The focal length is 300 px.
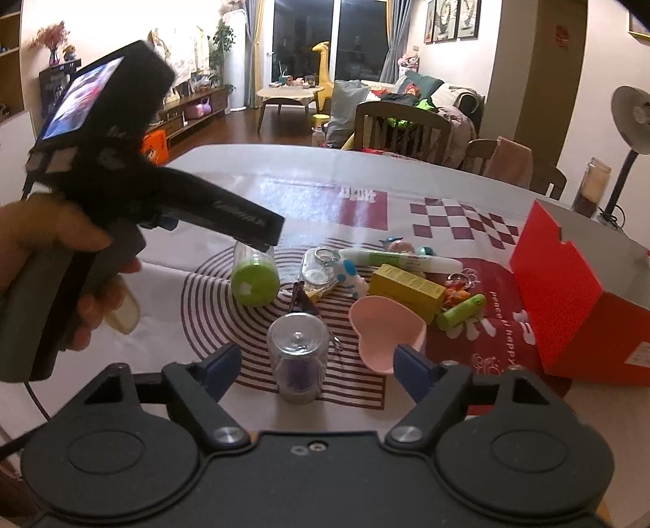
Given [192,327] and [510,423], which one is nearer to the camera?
[510,423]

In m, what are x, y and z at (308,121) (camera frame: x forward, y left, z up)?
(3.296, 0.137, 1.873)

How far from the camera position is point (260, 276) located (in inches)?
10.33

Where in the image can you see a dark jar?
(591, 187)

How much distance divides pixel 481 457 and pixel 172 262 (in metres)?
0.364

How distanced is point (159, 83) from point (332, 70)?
4.989 meters

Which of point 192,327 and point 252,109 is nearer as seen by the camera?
point 192,327

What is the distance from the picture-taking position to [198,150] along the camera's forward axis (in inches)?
25.66

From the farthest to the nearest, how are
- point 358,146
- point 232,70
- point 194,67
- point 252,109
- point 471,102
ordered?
point 252,109 → point 232,70 → point 194,67 → point 471,102 → point 358,146

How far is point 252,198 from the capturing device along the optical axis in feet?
1.541

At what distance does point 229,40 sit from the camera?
3283 mm

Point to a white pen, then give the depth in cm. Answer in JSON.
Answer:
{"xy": [398, 258], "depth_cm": 31.4}

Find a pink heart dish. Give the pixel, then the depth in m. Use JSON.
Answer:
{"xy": [386, 331], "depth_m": 0.264}

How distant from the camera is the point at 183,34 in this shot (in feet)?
8.192

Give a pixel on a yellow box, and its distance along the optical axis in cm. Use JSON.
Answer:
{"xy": [406, 291], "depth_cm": 27.7}

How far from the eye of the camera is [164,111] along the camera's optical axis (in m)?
2.539

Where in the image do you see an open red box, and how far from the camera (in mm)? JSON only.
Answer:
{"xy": [569, 305], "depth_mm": 212}

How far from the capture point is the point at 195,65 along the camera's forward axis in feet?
9.745

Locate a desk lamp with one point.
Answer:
[630,122]

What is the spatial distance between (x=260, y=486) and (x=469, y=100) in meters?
2.316

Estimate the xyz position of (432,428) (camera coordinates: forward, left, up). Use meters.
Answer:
(0.058, -0.025, -0.034)

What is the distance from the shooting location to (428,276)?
0.338 m

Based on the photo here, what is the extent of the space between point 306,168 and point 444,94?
2.030 m
